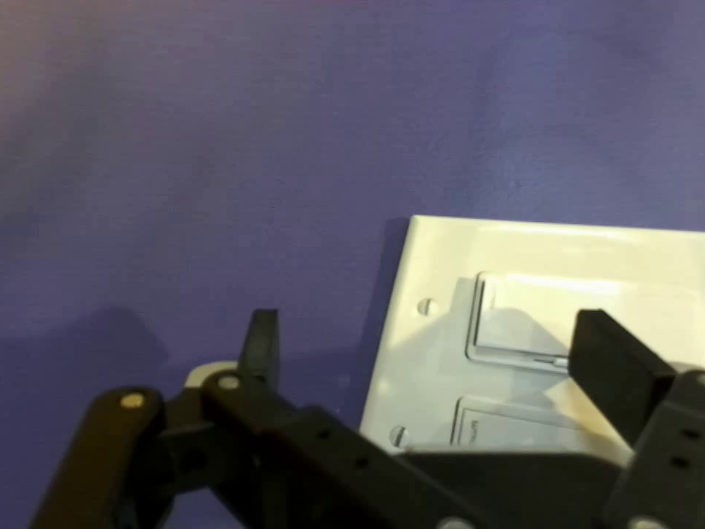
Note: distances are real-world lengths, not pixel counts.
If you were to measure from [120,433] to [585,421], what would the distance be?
0.128 metres

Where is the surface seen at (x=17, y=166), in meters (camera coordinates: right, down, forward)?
(-0.169, -0.049, 0.263)

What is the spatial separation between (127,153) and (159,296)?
88 millimetres

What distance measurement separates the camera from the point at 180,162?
0.249 m

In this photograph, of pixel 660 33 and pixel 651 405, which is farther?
pixel 660 33

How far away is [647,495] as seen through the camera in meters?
0.077

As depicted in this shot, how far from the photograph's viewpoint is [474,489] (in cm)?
8.8

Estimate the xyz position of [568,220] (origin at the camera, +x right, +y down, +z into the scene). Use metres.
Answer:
(0.079, -0.016, 0.204)

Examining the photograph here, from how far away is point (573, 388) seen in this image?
16.5cm

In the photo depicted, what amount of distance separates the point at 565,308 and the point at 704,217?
0.215 ft

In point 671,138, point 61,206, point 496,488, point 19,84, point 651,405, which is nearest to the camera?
point 496,488

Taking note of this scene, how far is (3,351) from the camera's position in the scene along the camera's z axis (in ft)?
0.668

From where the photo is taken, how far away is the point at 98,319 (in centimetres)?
20.7

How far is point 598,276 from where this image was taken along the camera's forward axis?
0.591ft

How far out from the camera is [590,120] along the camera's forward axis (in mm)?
226

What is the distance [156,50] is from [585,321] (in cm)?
26.8

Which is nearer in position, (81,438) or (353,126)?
(81,438)

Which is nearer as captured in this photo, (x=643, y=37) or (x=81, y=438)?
(x=81, y=438)

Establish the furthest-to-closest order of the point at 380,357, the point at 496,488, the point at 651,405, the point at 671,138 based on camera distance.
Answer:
the point at 671,138
the point at 380,357
the point at 651,405
the point at 496,488

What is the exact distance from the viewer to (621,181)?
20.8 cm

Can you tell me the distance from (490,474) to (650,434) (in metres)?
0.028

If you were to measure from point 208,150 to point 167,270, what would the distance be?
66mm

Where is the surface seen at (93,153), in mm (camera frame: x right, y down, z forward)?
(-128, -55, 260)
